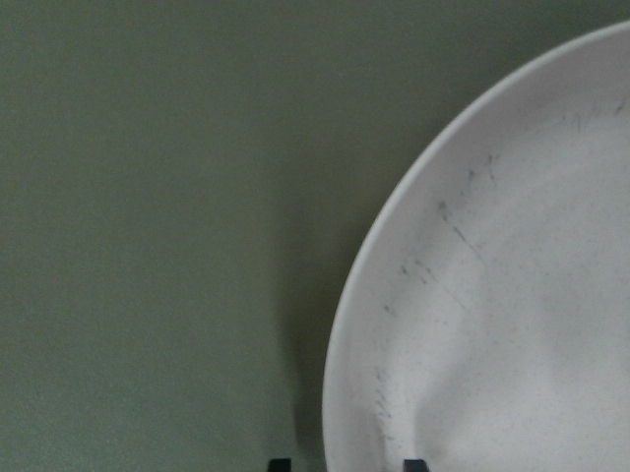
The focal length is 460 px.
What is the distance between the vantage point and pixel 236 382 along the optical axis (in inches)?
6.38

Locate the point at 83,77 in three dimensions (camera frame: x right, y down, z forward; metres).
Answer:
(-0.074, -0.052, 0.146)

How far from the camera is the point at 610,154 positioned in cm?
15.3

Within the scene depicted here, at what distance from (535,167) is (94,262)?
0.150 m

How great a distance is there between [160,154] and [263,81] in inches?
1.64

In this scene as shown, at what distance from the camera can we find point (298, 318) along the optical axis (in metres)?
0.161

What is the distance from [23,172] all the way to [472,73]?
152 mm

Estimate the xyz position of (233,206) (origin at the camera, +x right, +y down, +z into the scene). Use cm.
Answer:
(-2.8, -1.1, 15.5)

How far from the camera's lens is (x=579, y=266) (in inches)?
6.26

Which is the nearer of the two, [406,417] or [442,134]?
[442,134]

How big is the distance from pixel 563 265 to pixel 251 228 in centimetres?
10.9

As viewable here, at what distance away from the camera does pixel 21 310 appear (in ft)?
0.501

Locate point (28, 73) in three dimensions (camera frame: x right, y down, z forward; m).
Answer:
(-0.091, -0.052, 0.144)

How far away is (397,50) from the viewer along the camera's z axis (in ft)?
0.503

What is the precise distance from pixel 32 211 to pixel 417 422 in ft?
0.483

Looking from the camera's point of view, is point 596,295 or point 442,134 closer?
point 442,134

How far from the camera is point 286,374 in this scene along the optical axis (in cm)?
16.3

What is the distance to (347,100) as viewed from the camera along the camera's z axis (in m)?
0.154

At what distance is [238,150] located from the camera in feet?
0.501

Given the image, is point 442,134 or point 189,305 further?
point 189,305

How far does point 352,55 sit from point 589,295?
0.116m
